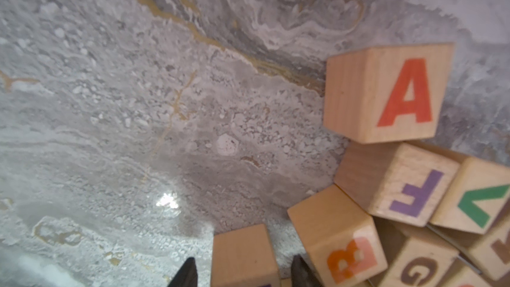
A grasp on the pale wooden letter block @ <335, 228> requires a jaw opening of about 3 cm.
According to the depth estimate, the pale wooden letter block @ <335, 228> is 8 cm from the camera.
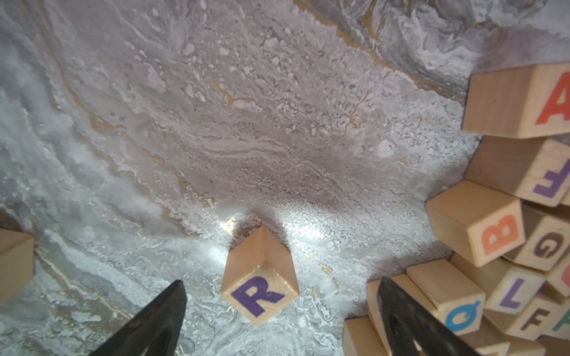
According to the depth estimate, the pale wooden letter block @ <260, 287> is 10 cm from the camera.
